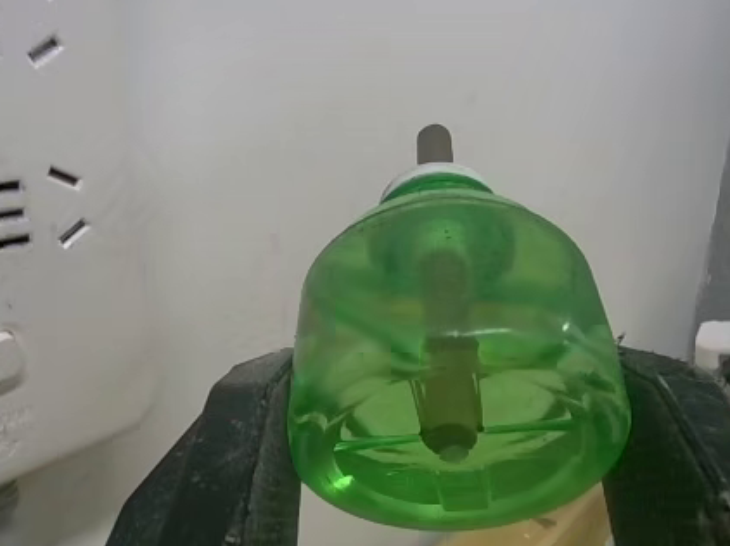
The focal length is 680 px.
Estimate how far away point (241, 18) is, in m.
0.214
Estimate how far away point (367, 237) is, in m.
0.091
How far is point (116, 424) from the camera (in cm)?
18.6
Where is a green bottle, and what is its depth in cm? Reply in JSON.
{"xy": [457, 393], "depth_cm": 7.7}
